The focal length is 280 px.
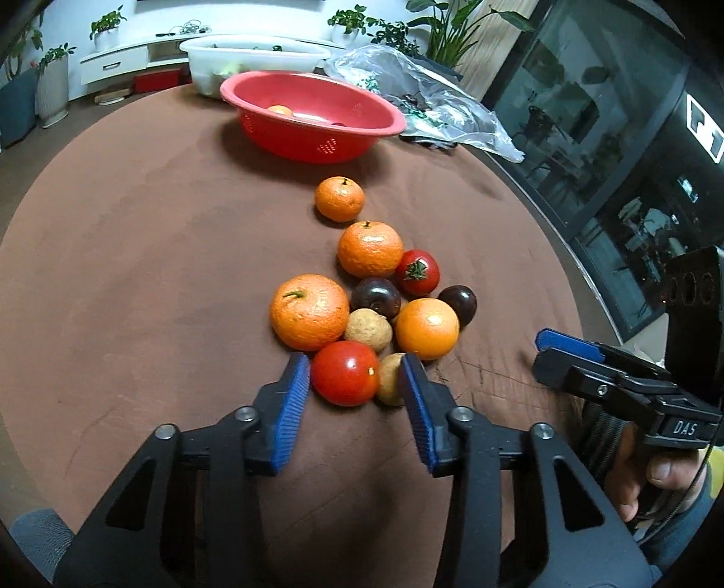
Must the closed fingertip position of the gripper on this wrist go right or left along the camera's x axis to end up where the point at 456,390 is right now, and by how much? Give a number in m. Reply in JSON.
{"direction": "right", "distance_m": 0.064}

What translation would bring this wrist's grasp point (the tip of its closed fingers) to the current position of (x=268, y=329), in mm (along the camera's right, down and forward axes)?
(-45, -14, 14)

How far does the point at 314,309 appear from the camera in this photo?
5.05 inches

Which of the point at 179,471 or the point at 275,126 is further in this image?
the point at 275,126

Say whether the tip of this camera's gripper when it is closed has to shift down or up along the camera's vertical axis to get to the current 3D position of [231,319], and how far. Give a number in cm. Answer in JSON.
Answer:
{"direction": "up", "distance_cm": 1.9}

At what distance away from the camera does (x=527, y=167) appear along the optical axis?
6.782ft

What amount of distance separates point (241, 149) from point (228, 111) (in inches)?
4.37

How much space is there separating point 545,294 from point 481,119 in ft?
0.911

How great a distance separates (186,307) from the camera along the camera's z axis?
13.5 centimetres

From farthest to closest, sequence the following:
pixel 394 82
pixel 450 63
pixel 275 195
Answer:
pixel 450 63 > pixel 394 82 > pixel 275 195

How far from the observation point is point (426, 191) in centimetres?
28.8

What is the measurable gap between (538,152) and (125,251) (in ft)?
9.488

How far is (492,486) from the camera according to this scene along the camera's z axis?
4.7cm

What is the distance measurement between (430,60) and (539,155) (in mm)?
1324

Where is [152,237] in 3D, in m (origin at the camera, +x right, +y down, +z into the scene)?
(-0.134, -0.035, 0.150)

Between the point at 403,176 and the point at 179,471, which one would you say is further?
the point at 403,176

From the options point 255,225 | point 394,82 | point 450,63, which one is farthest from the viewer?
point 450,63

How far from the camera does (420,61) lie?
1.066 ft

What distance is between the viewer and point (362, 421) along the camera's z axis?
13.2 cm

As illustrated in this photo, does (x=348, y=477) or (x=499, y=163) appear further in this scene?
(x=499, y=163)

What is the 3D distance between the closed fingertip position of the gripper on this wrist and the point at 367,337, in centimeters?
1.6

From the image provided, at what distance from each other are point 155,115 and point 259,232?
0.269 m

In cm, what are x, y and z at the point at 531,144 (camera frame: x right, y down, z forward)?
(170.3, -139.5, 199.3)

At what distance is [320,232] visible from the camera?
0.650 ft

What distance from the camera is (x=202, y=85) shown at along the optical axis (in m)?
0.265

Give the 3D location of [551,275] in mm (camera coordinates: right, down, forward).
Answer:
(256, -19, 294)

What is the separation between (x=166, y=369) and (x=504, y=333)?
9.18 inches
